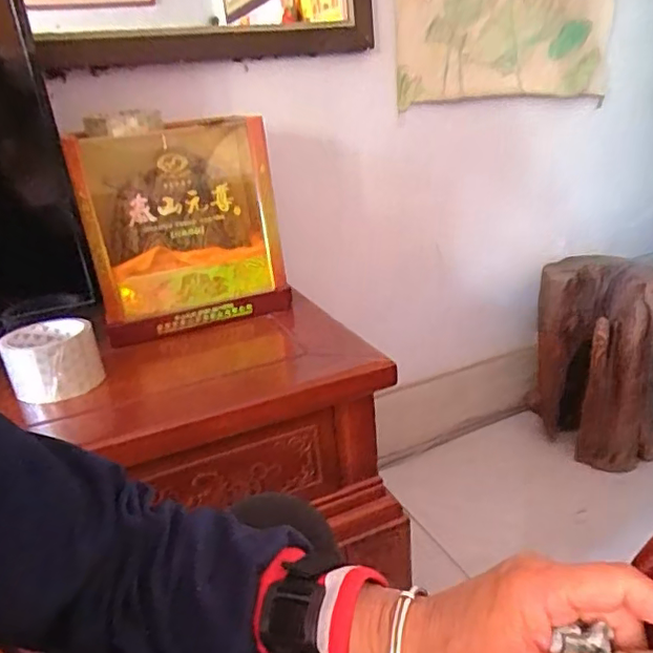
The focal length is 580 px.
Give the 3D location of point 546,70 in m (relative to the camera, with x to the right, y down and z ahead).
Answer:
(0.432, -0.499, 1.155)

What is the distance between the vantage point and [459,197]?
1226 mm

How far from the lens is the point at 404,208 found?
1217 millimetres

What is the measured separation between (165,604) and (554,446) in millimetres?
1089

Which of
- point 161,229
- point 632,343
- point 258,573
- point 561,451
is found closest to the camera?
point 258,573

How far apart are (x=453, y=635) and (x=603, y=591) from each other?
0.071 m

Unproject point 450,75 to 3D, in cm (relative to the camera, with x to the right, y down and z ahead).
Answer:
(24.3, -48.7, 115.5)

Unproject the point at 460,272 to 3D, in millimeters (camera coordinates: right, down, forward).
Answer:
(296, -119, 1284)

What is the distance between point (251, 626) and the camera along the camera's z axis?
312 millimetres

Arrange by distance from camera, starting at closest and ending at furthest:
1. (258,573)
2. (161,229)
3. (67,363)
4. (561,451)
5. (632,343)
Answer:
1. (258,573)
2. (67,363)
3. (161,229)
4. (632,343)
5. (561,451)

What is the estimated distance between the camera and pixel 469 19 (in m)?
1.108

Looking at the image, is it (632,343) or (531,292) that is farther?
(531,292)

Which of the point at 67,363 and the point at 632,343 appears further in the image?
the point at 632,343

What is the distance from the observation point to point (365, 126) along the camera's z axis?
3.734ft

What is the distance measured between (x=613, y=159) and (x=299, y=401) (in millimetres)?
1089

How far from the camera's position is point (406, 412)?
1302 millimetres

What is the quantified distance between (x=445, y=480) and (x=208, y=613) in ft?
3.286

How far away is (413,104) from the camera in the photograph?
3.616 feet

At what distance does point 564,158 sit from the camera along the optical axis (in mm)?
1275

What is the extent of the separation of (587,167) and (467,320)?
16.91 inches

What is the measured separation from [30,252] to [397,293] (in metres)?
0.842

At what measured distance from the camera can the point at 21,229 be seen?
135.1 cm

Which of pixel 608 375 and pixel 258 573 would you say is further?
pixel 608 375
